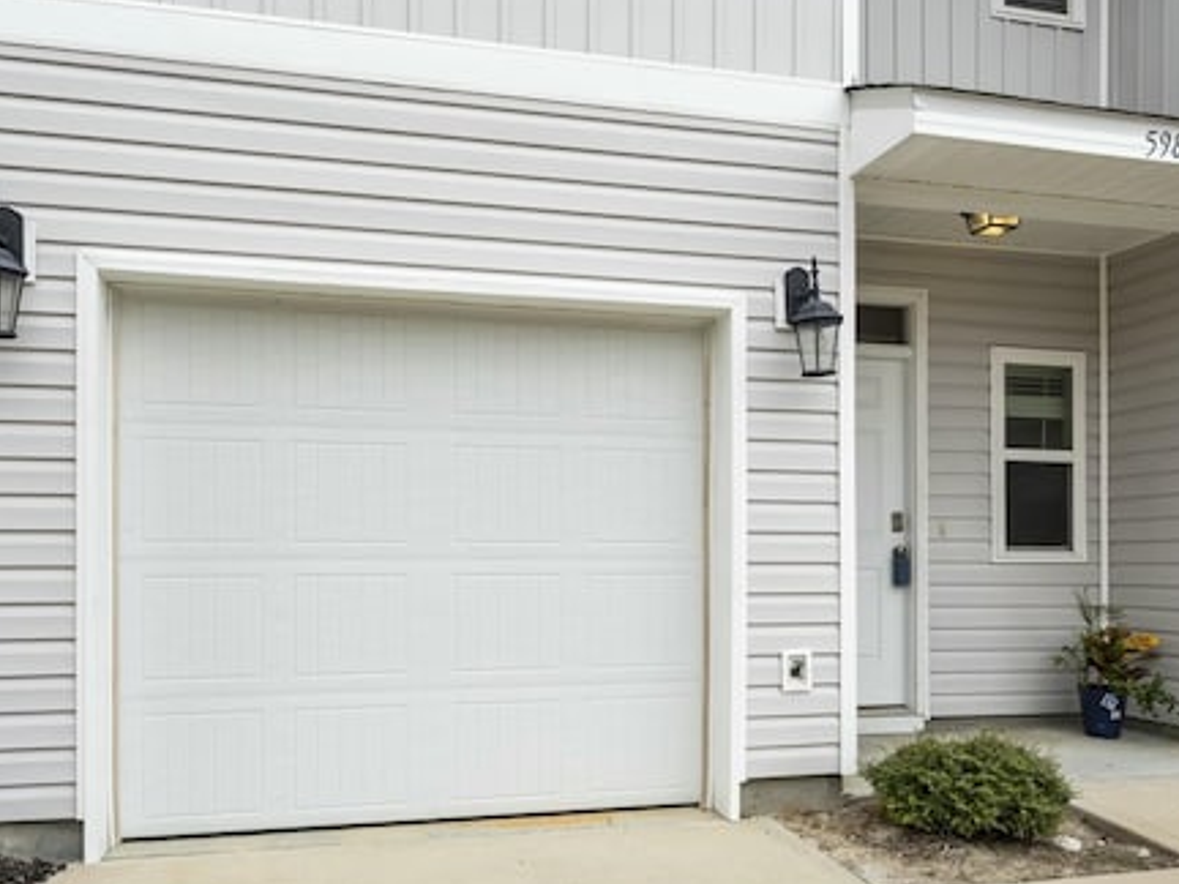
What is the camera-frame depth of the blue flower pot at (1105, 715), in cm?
545.3
